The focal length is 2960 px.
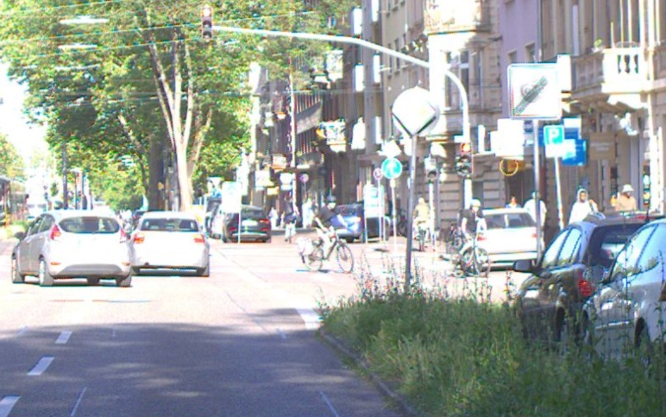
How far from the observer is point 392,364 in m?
27.1

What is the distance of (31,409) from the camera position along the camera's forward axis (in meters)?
22.2

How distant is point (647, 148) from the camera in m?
72.3

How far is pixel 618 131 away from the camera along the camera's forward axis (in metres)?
77.4

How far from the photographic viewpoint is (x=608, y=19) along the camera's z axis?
3075 inches

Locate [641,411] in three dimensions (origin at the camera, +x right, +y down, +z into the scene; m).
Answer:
(1.62, 1.06, 15.58)

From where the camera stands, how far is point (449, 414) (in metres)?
21.0

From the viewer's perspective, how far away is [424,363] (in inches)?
956

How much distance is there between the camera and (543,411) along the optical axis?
16.8 m

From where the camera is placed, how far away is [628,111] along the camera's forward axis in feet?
237
